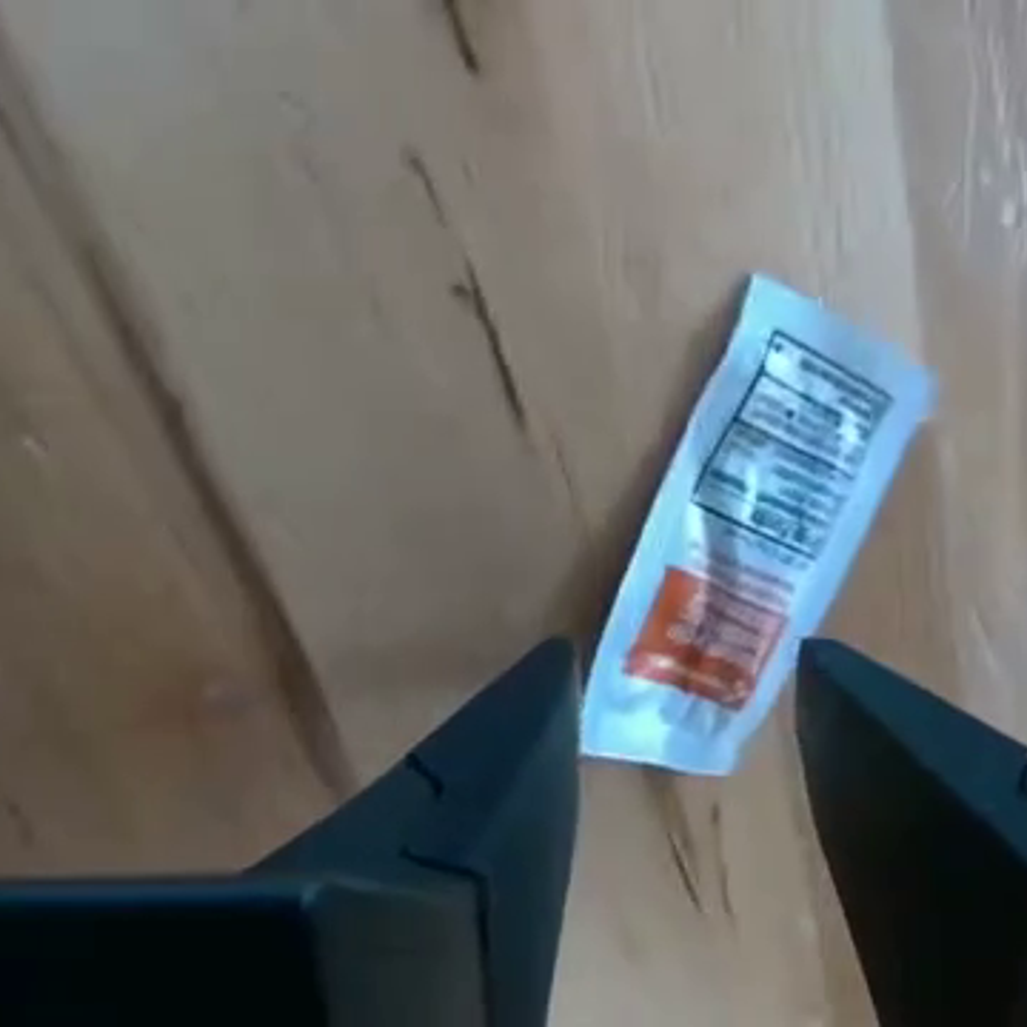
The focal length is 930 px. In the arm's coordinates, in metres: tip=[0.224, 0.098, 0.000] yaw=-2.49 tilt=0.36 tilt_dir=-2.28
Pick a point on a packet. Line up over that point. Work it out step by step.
Packet: pixel (754, 529)
Going straight down, the gripper lands at: (657, 633)
Gap right in the picture ≈ 0.014 m
Gap up in the picture ≈ 0.013 m
Picture right, in the arm's axes = (cos(yaw), sin(yaw)) = (cos(-2.49), sin(-2.49)) = (-0.795, -0.606)
Picture up, in the arm's axes = (-sin(yaw), cos(yaw)) = (0.606, -0.795)
Move = gap right × picture right + gap up × picture up = 0.014 × (-0.795, -0.606) + 0.013 × (0.606, -0.795) = (-0.003, -0.019) m
New position = tip + move = (0.224, 0.098) + (-0.003, -0.019) = (0.221, 0.079) m
Distance to move = √((-0.003)² + (-0.019)²) = 0.019 m
Lined up to begin with (within 0.02 m)? 0.019 < 0.02, so yes
